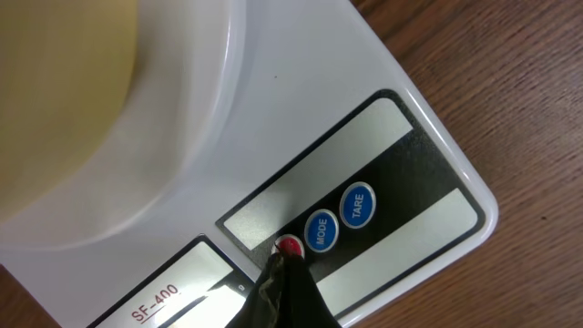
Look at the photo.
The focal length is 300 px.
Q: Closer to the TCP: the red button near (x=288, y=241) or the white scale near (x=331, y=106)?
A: red button
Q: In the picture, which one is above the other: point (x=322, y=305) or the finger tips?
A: the finger tips
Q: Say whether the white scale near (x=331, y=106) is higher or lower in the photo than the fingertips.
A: higher
